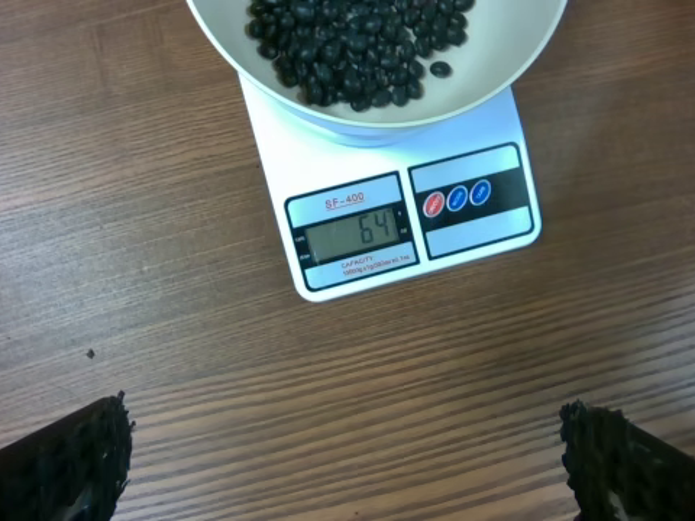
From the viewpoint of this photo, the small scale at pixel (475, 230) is 27.7 cm away.
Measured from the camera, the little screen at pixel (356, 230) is 27.0 cm away.
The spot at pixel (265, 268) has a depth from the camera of 28.6 cm.
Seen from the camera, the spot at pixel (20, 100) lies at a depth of 27.9 cm.
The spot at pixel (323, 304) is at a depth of 28.8 cm.
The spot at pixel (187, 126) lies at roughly 28.4 cm from the camera.
